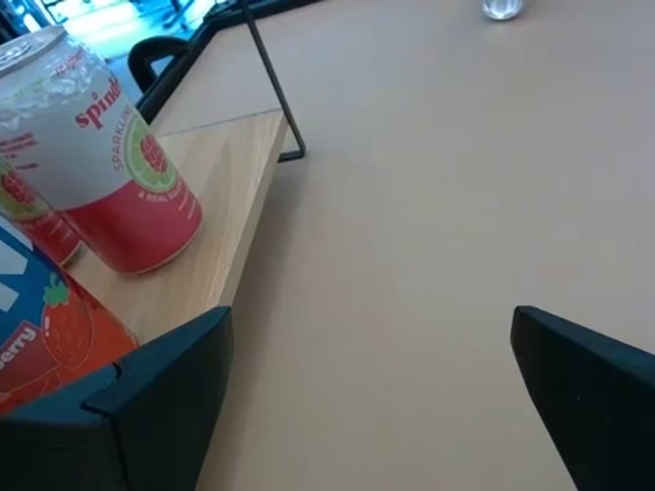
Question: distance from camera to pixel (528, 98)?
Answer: 0.354 m from the camera.

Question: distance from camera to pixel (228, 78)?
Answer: 0.594 m from the camera.

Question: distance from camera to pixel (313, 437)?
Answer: 0.214 m from the camera.

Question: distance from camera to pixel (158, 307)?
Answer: 0.240 m from the camera.

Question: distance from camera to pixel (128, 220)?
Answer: 0.232 m from the camera.

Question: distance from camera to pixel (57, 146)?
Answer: 0.198 m from the camera.

